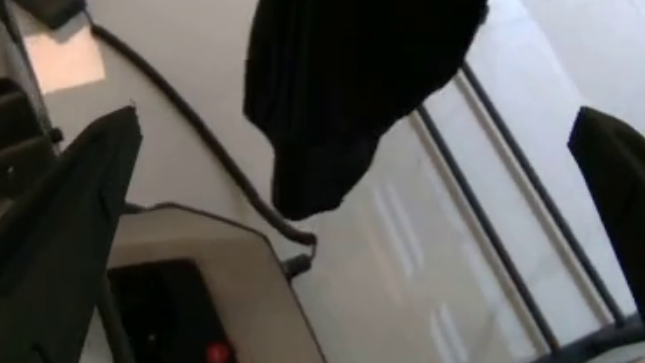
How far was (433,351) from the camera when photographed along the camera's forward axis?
1.06m

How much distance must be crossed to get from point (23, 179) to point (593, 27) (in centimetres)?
138.6

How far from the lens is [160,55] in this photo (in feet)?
3.80

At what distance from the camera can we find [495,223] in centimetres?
116.2

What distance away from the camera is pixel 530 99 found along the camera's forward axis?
1276 millimetres

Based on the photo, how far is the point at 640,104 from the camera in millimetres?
1299

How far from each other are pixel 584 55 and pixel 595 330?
0.63m

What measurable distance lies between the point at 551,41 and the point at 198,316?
41.15 inches

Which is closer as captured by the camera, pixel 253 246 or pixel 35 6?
pixel 253 246

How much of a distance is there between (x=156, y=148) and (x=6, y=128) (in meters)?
0.76

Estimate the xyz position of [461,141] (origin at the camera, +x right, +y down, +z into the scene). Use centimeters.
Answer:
(29.6, -8.8, 122.1)

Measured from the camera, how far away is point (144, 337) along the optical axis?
30.00 inches

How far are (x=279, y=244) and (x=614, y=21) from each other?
3.282 feet

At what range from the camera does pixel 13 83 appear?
327 mm

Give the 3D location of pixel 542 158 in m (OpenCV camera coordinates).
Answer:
(0.468, -0.051, 1.223)

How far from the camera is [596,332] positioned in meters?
1.09

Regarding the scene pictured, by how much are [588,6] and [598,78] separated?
0.21m

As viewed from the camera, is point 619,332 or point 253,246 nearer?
point 253,246

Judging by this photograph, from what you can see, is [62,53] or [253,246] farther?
[62,53]

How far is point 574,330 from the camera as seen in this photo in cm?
109.4

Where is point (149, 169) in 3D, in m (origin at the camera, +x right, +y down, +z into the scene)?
(-0.325, -0.025, 1.063)
